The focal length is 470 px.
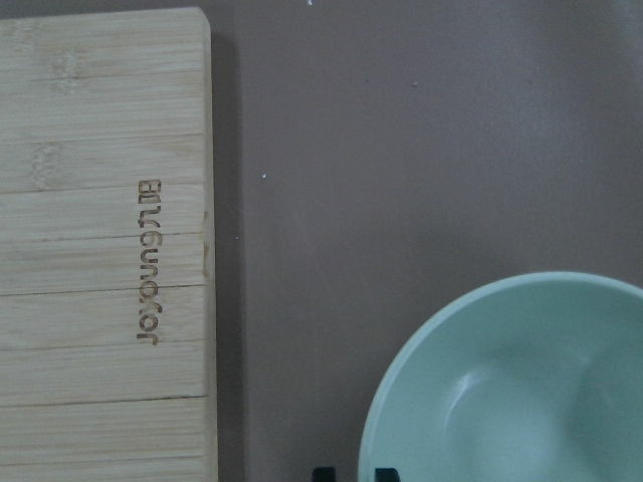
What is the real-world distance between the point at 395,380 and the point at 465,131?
0.417ft

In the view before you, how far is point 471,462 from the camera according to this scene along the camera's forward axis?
0.195 meters

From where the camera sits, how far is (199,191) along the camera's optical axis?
7.92 inches

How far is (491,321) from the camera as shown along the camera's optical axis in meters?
0.177

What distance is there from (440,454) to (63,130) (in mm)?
213

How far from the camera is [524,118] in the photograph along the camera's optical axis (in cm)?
22.4

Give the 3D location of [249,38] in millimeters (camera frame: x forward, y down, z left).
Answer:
(231, -101, 36)

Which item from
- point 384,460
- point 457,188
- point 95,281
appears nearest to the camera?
point 384,460

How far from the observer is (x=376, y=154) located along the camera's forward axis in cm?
22.1

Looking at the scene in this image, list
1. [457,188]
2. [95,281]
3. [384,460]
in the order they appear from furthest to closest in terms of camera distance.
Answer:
[457,188] > [95,281] > [384,460]

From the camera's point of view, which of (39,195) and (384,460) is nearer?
(384,460)

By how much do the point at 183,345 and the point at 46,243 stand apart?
7.3 cm

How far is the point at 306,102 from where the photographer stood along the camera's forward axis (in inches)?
8.86

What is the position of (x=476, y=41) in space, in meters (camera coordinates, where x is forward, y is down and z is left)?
(0.231, -0.100, -0.076)

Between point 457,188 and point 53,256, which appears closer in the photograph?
point 53,256

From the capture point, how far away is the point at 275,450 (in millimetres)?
198

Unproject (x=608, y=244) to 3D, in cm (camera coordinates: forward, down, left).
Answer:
(21.3, 0.0, -13.1)

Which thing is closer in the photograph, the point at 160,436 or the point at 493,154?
the point at 160,436

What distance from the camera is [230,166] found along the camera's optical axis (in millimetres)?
220

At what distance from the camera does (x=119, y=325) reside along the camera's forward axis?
19.1 cm

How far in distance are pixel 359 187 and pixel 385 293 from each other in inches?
2.00
